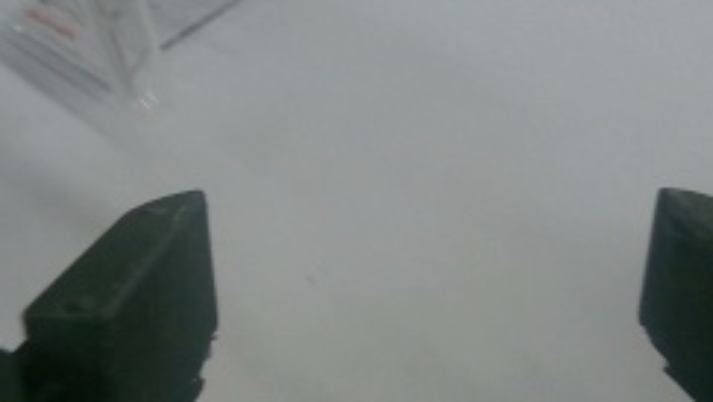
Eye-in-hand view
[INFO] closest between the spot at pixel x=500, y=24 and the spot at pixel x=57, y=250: the spot at pixel x=57, y=250
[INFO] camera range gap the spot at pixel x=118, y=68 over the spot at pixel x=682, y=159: 1.5 inches
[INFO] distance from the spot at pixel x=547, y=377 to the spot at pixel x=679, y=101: 5.5 inches
